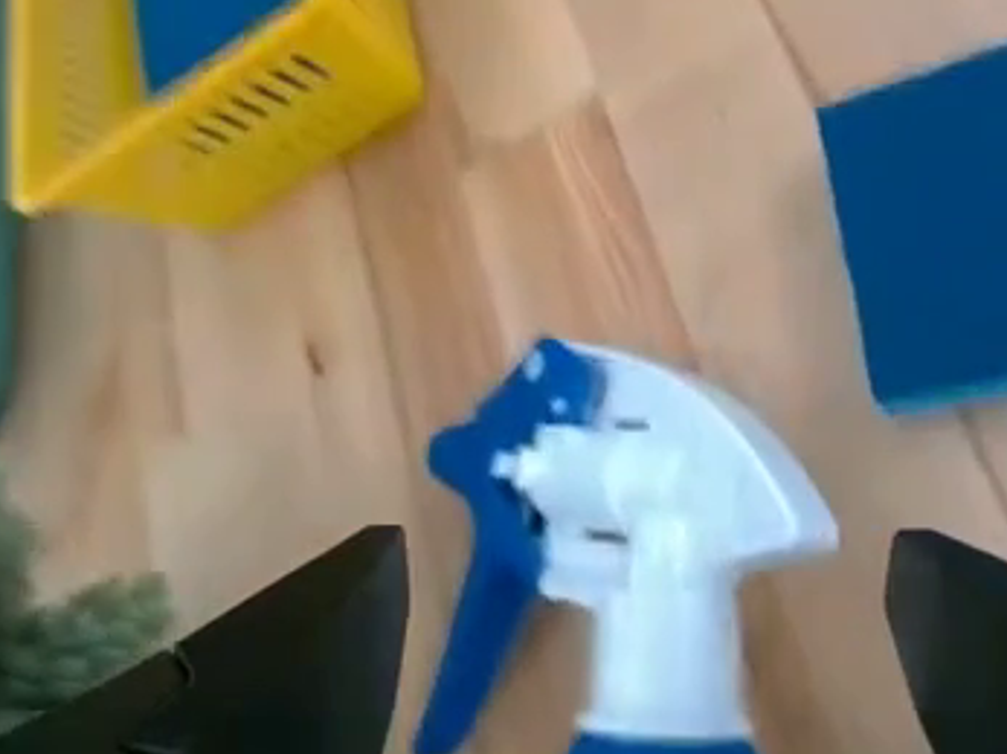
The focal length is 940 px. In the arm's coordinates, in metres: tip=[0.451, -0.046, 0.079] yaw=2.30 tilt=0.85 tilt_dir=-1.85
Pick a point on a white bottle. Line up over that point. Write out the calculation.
White bottle: at (642, 497)
Going straight down, the gripper lands at: (862, 634)
Gap right in the image ≈ -0.020 m
Gap up in the image ≈ 0.019 m
Image right, in the arm's axes = (cos(yaw), sin(yaw)) = (cos(2.30), sin(2.30)) = (-0.666, 0.746)
Image up, in the arm's axes = (-sin(yaw), cos(yaw)) = (-0.746, -0.666)
Move = gap right × image right + gap up × image up = -0.020 × (-0.666, 0.746) + 0.019 × (-0.746, -0.666) = (-0.001, -0.028) m
Goal = tip + move = (0.451, -0.046) + (-0.001, -0.028) = (0.450, -0.074) m
Length of the move = √((-0.001)² + (-0.028)²) = 0.028 m
Already lined up (within 0.02 m)? 0.028 ≥ 0.02, so no
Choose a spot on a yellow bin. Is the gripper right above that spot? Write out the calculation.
Yellow bin: at (178, 160)
Going straight down, the gripper lands at: (862, 634)
Gap right in the image ≈ -0.154 m
Gap up in the image ≈ 0.128 m
Image right, in the arm's axes = (cos(yaw), sin(yaw)) = (cos(2.30), sin(2.30)) = (-0.666, 0.746)
Image up, in the arm's axes = (-sin(yaw), cos(yaw)) = (-0.746, -0.666)
Move = gap right × image right + gap up × image up = -0.154 × (-0.666, 0.746) + 0.128 × (-0.746, -0.666) = (0.007, -0.200) m
Goal = tip + move = (0.451, -0.046) + (0.007, -0.200) = (0.458, -0.246) m
Length of the move = √(0.007² + (-0.200)²) = 0.200 m
Lined up (within 0.02 m)? 0.200 ≥ 0.02, so no
